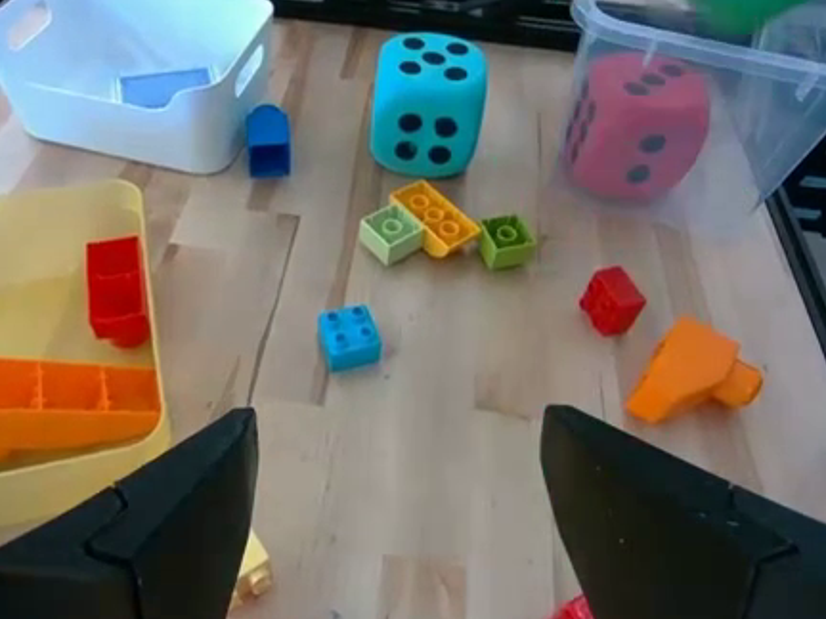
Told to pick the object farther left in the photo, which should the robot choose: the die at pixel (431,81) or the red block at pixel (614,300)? the die
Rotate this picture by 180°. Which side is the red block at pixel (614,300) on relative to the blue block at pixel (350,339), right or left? left
